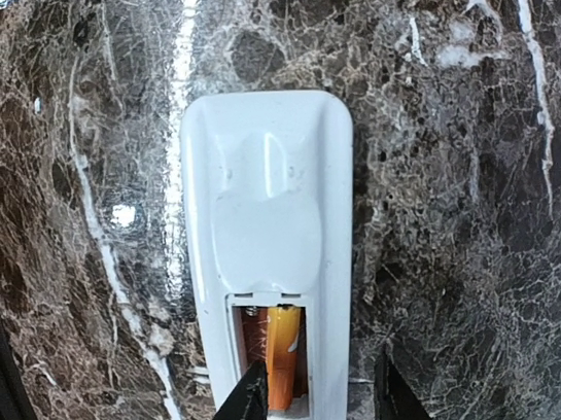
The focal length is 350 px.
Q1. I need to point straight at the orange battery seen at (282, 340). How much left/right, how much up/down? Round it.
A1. 1 cm to the left and 1 cm up should do it.

